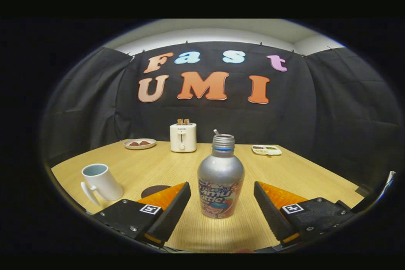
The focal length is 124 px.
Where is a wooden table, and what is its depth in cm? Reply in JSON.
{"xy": [308, 170], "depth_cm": 40.0}
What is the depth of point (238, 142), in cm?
91.2
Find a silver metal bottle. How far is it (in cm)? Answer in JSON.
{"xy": [220, 177], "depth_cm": 16.4}
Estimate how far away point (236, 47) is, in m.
0.81
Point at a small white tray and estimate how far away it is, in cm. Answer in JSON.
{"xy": [266, 150], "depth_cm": 68.2}
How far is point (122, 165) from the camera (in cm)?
38.8
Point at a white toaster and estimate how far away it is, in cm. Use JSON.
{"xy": [183, 137], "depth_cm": 62.8}
